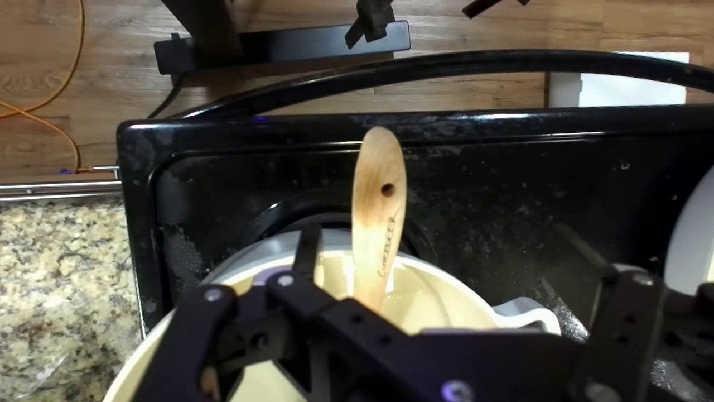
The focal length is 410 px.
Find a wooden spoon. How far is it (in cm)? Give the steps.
Position in the image: (380, 172)
Edge pixels: (351, 218), (403, 220)
Span in pixels = √((403 − 351)² + (220 − 218)²) = 52 px
Actual span ≈ 2.2 cm
Depth = focal length × actual span / span in pixels = 410 × 2.2 / 52 = 17.3 cm
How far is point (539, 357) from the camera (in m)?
0.088
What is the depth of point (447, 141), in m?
0.333
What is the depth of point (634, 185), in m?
0.387
